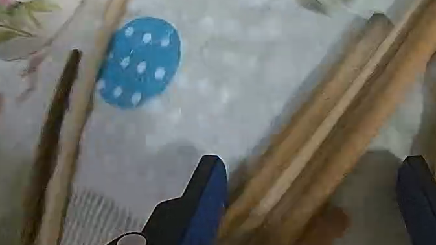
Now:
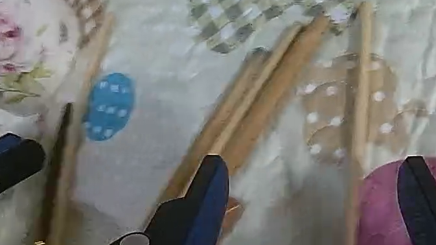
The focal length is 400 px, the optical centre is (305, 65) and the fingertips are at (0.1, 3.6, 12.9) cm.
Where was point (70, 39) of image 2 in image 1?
out of view
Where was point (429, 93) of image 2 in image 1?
out of view
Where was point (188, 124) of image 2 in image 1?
[266, 101]
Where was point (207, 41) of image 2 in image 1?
out of view
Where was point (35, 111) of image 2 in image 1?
[25, 55]
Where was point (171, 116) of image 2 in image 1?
[237, 87]
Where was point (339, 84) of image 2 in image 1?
out of view
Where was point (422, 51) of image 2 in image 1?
out of view
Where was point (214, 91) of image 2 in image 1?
[306, 60]
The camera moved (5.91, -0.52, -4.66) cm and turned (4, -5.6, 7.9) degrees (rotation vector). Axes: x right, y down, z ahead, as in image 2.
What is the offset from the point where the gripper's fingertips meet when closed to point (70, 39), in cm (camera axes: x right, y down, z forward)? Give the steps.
Match in image 1: out of view, so can't triangulate
Depth by eye ≈ 23.5 cm
Right of the camera ≈ -15.8 cm
Down from the camera ≈ -1.7 cm
Offset = (right, down, depth) - fingertips = (-15.8, -1.7, 23.5) - (0.1, 3.6, 12.9) = (-15.9, -5.3, 10.6) cm
If I closed now, would that point be between the fingertips? no
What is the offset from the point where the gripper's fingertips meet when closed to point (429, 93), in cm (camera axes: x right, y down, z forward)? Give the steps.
Match in image 1: out of view, so can't triangulate
Depth by eye ≈ 15.8 cm
Right of the camera ≈ 5.1 cm
Down from the camera ≈ 1.2 cm
Offset = (right, down, depth) - fingertips = (5.1, 1.2, 15.8) - (0.1, 3.6, 12.9) = (5.0, -2.4, 2.9) cm
If I closed now, would that point be between the fingertips? no
